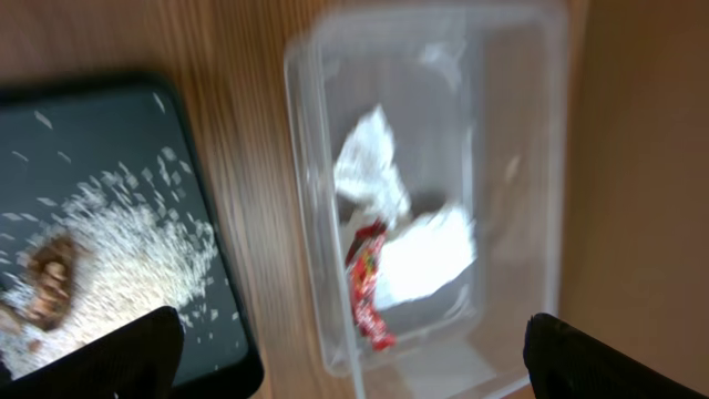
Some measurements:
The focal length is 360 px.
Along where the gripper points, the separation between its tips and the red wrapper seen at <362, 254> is 177 mm.
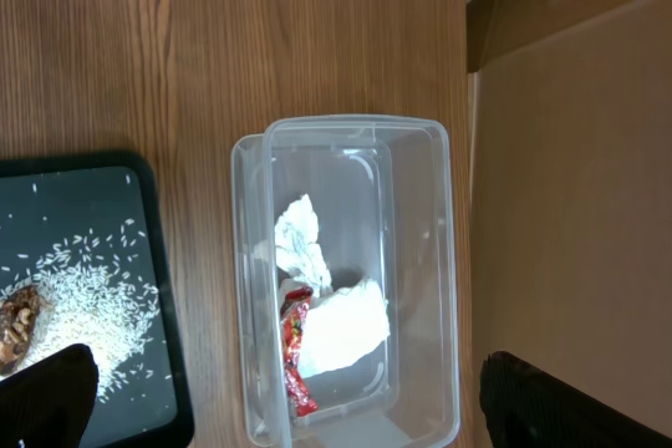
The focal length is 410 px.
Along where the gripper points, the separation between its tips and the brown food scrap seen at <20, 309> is 186 mm.
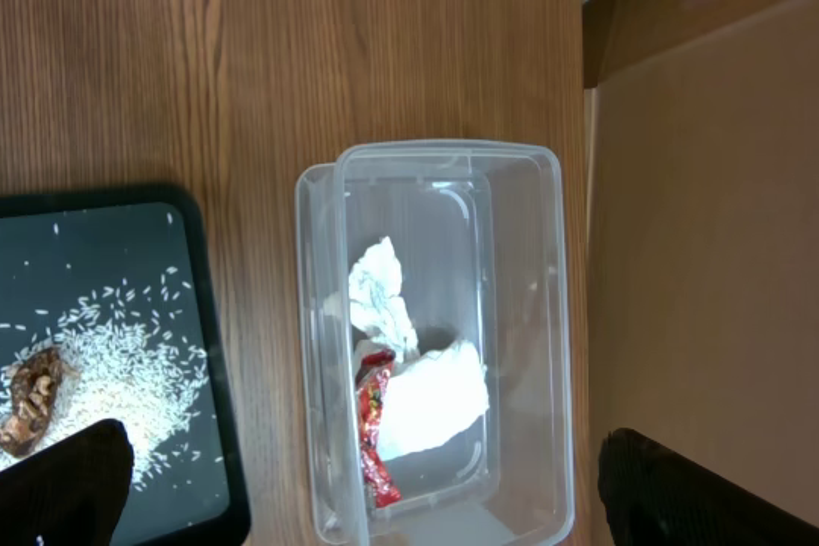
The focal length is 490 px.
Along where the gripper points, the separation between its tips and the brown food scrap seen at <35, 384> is 184 mm.
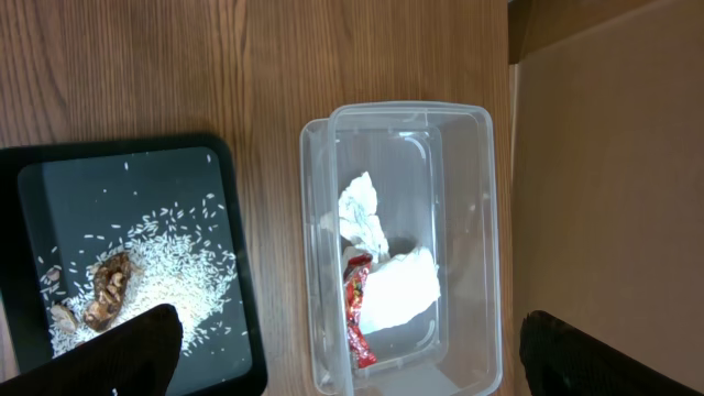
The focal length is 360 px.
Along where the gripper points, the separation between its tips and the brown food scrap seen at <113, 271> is 187 mm.
